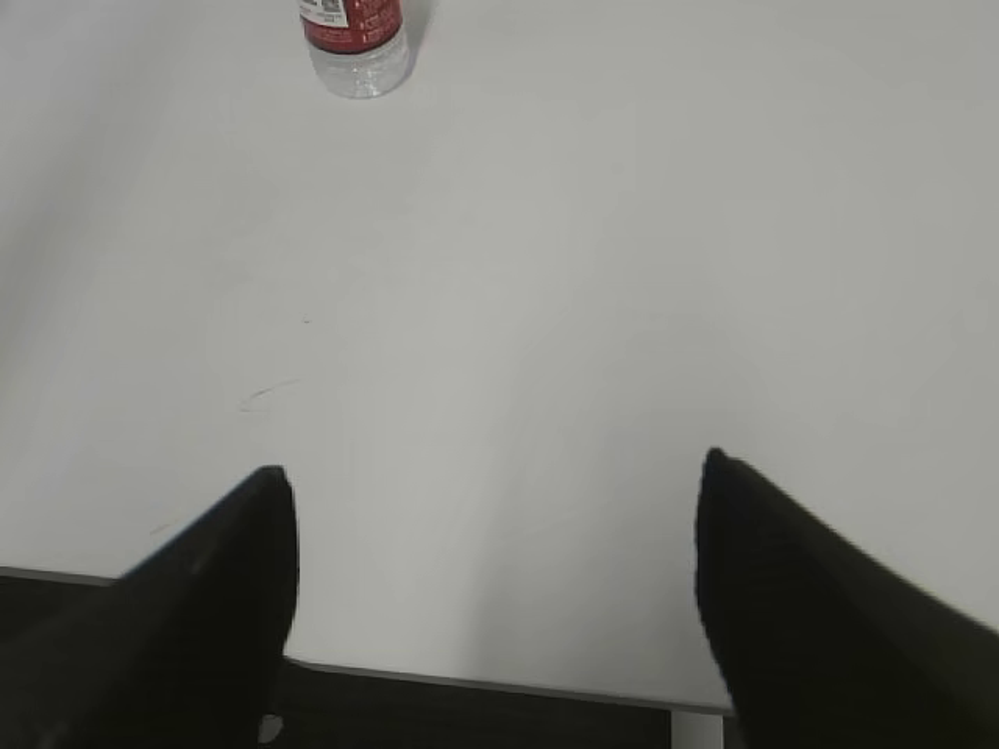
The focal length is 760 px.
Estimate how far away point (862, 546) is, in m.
0.328
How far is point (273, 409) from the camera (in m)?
0.374
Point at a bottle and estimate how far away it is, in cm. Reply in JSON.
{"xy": [359, 42], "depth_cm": 46.5}
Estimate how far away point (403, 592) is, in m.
0.323
